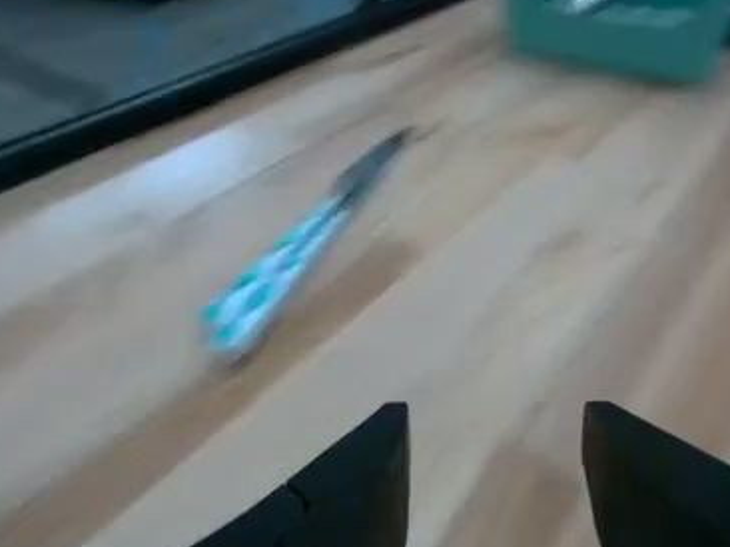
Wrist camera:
What forward advance puts the fingertips level with the knife @ (244, 310)? Use cm. Just the number.
Answer:
18.1
So if I just push forward from here, do I pass within 5cm of the knife @ (244, 310)? Answer yes or no.
Answer:
No
